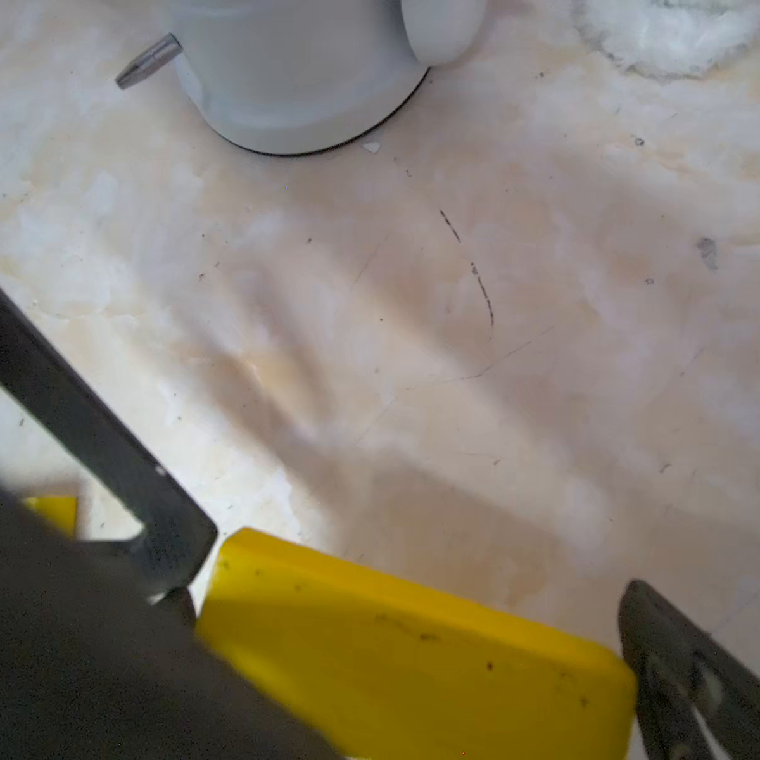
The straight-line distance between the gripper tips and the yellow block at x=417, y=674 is 0.011 m.
